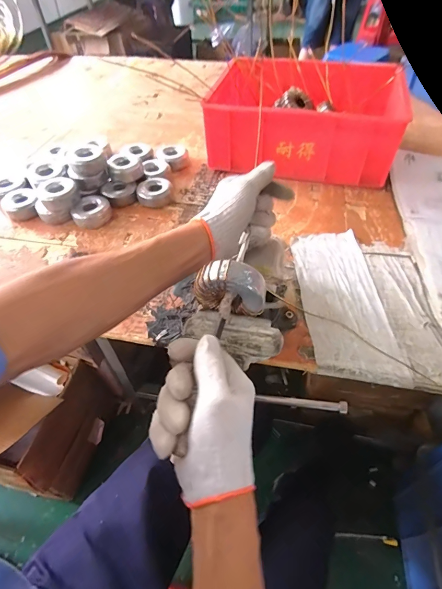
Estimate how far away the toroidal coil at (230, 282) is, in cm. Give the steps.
Edges: (193, 288), (266, 288)
True size ≈ 7.8 cm
Size in the image = 266 - 193 = 73 px
Focal length ≈ 350 px
Depth = focal length × true size / size in the image = 350 × 7.8 / 73 = 37.4 cm
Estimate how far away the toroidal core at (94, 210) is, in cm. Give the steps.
Edges: (70, 212), (112, 212)
True size ≈ 8.4 cm
Size in the image = 112 - 70 = 42 px
Depth = focal length × true size / size in the image = 350 × 8.4 / 42 = 70.0 cm
